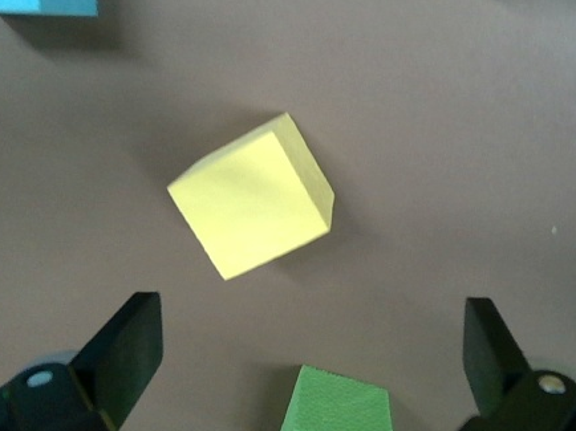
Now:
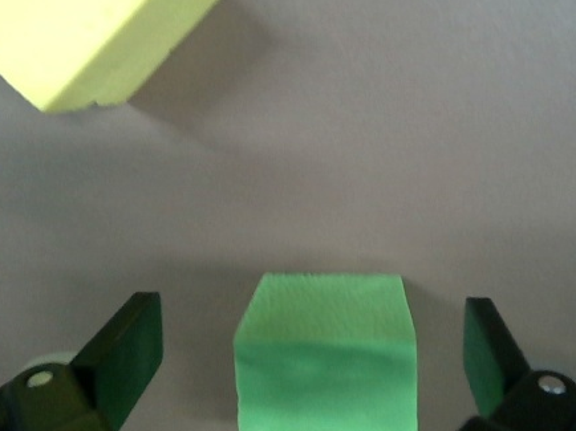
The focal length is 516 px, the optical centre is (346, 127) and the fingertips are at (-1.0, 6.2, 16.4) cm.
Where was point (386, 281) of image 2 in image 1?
[378, 394]
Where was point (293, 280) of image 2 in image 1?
[321, 377]
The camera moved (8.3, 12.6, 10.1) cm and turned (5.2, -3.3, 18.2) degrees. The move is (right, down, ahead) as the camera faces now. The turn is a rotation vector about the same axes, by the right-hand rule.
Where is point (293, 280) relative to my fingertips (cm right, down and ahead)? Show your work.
Same point in image 1: (321, 377)
Lens distortion: small
Without the rotation = (321, 377) rotated by (-5.2, 3.3, -18.2) degrees = (441, 428)
Parallax in x = 441 - 293 = 148 px
Pixels from centre = 441 - 346 = 95 px
Depth = (focal length * move right - pixels from centre * move ahead) / parallax = (516 * 8.3 - 95 * 10.1) / 148 = (4282.8 - 959.5) / 148 = 3323.3 / 148 = 22.5 cm
Right of the camera = (x - centre x) * depth / focal length = (293 - 346) * 22.5 / 516 = -2.3 cm
Down from the camera = (y - centre y) * depth / focal length = (280 - 127) * 22.5 / 516 = 6.7 cm
Offset = (right, down, depth) - fingertips = (-2.3, 6.7, 22.5) - (-1.0, 6.2, 16.4) = (-1.3, 0.5, 6.1) cm
Would the fingertips close on that exact spot? no
